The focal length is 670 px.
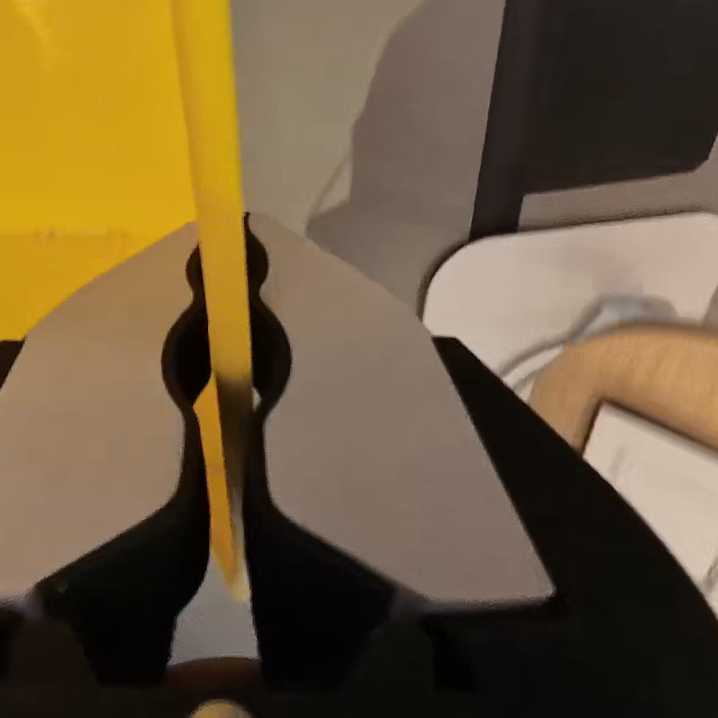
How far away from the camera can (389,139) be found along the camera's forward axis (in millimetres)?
291

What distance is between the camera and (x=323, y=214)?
30.3 cm

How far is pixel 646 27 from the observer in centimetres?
29.9

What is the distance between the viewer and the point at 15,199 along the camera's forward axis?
0.174 m

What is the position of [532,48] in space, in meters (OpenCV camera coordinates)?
(0.069, -0.131, 0.286)

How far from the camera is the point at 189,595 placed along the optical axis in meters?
0.079

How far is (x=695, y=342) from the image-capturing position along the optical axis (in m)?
0.199

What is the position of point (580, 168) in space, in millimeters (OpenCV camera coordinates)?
(100, -92, 334)

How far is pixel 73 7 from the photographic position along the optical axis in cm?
14.1

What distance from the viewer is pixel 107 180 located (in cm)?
17.3

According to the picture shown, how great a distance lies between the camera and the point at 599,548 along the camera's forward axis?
7.7 cm
